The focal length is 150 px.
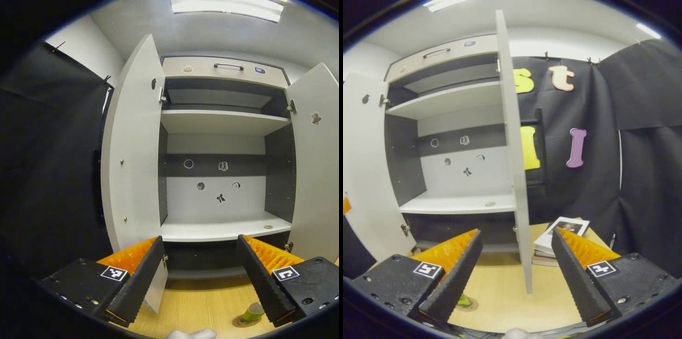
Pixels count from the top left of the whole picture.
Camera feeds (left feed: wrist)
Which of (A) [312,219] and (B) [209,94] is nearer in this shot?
(A) [312,219]

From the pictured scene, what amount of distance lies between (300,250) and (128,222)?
20.06 inches

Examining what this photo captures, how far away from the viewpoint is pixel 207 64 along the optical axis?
1.326ft

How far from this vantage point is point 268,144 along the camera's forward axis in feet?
1.903

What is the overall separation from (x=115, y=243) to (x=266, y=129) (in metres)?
0.657

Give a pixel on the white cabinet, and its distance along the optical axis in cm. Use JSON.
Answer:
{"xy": [225, 141], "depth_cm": 64.8}

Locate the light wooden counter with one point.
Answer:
(202,301)

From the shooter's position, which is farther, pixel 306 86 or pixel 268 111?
pixel 268 111

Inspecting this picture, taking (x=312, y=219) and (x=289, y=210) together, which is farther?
(x=289, y=210)

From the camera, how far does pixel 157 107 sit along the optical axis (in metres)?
0.391

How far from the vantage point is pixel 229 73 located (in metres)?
0.391

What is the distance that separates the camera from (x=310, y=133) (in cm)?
27.8

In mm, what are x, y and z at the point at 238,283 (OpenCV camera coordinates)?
(256, 559, 416)

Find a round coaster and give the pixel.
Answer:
[240, 322]

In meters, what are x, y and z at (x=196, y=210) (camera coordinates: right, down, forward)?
(0.116, 0.211, 0.653)

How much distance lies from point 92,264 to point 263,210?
2.480 ft

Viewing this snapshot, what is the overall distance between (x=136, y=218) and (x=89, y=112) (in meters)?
0.903

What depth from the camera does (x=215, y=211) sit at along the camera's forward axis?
642mm

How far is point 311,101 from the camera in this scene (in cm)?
24.3

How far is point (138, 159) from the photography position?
281 mm
